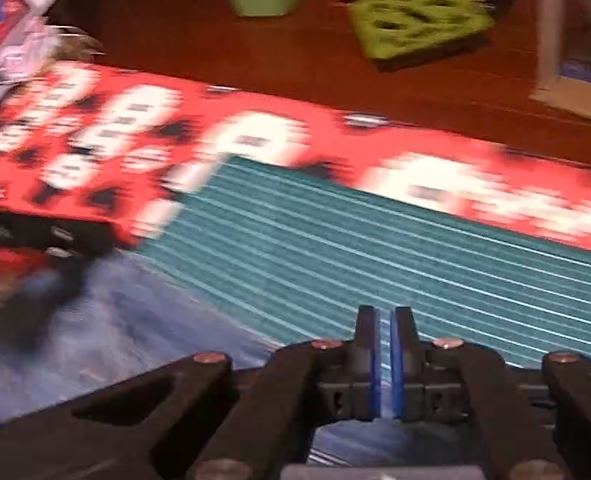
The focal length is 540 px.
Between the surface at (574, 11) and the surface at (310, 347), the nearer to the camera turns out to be the surface at (310, 347).
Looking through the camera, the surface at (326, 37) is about 1.41 metres away.
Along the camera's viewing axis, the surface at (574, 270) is 0.22 metres out.
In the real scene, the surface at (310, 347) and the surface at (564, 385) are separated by 0.05 metres, point to point.
